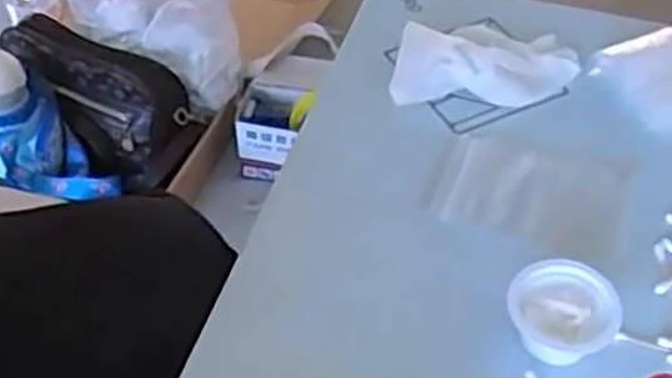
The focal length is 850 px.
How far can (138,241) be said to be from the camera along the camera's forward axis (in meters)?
0.476

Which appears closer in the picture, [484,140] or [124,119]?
[484,140]

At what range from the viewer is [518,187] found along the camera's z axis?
1.648 feet

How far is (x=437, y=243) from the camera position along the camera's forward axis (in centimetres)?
47.5

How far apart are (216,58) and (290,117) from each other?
120mm

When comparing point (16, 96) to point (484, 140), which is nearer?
point (484, 140)

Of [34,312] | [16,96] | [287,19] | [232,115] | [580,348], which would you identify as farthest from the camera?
[287,19]

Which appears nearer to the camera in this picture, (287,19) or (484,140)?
(484,140)

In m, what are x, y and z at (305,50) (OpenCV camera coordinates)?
(-0.042, -0.192, 1.181)

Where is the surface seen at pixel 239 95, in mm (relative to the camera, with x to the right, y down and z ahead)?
(-123, -120, 1093)

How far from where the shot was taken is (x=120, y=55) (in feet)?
3.404

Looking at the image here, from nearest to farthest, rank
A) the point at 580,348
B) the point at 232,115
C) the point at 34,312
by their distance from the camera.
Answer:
the point at 580,348, the point at 34,312, the point at 232,115

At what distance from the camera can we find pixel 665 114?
1.776 ft

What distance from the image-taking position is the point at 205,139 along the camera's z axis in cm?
112.0

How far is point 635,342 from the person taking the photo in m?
0.430

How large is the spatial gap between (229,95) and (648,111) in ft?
2.157

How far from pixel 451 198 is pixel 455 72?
0.094 metres

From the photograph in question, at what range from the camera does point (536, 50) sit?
1.875 feet

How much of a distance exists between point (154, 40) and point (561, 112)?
0.645 metres

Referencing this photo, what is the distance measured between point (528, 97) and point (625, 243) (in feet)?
0.410

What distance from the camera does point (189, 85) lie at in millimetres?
1057

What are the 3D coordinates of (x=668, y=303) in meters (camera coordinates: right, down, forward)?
(0.176, 0.061, 0.443)

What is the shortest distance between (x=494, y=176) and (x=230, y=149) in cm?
65.6
